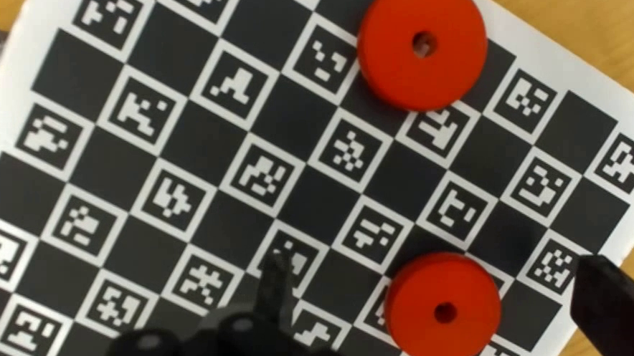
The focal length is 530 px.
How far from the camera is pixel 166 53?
15.6cm

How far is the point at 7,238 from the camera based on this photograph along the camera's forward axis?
0.537ft

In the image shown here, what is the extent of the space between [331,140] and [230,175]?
0.108ft

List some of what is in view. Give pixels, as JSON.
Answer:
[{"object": "orange ring", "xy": [444, 310]}]

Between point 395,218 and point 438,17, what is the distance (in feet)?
0.202

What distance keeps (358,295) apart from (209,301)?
4.8 centimetres

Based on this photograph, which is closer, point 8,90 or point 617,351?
point 617,351

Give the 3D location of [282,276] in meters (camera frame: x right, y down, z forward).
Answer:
(-0.009, 0.026, 0.137)

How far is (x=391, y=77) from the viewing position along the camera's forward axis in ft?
0.491

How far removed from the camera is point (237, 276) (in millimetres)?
169

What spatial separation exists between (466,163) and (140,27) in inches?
4.15

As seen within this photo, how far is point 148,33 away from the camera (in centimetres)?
15.5

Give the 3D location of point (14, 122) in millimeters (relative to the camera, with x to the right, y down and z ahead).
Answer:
(-88, -16, 158)

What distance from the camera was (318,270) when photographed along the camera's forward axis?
169mm

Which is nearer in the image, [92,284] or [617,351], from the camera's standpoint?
[617,351]

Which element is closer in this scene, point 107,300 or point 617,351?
point 617,351

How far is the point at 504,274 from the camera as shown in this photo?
0.172 metres

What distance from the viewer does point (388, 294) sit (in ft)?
0.547
